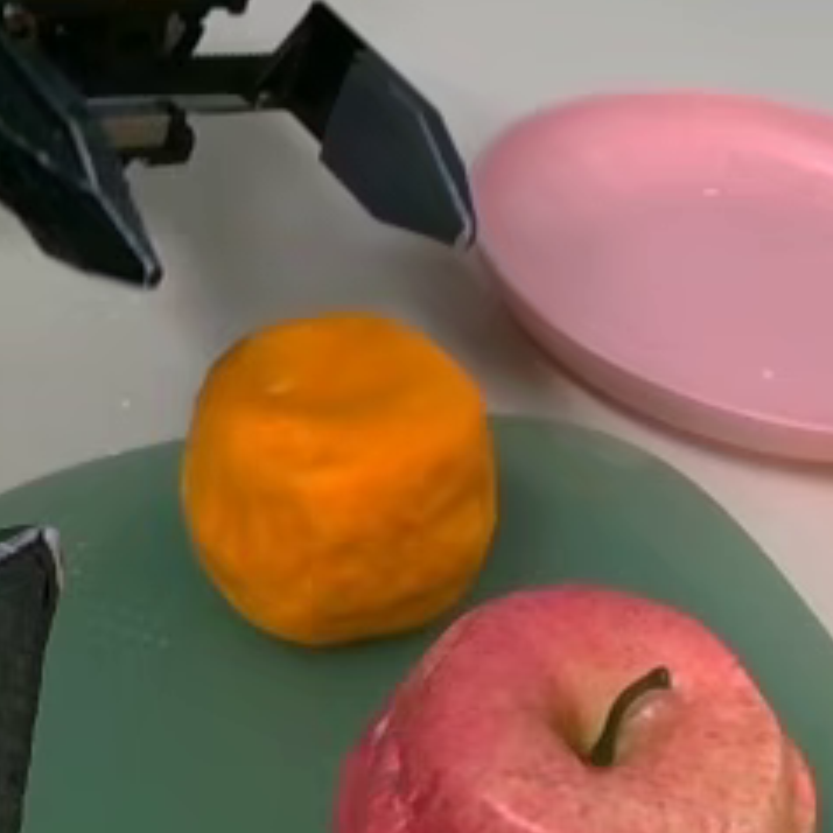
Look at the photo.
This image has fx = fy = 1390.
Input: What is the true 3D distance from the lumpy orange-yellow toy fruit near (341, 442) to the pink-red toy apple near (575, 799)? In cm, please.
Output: 9.5 cm.
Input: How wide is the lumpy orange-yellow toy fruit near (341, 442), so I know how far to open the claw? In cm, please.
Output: 6.5 cm.
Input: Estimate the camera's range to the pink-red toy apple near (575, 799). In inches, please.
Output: 8.0 in.
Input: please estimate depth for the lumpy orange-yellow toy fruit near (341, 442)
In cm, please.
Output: 27.1 cm.
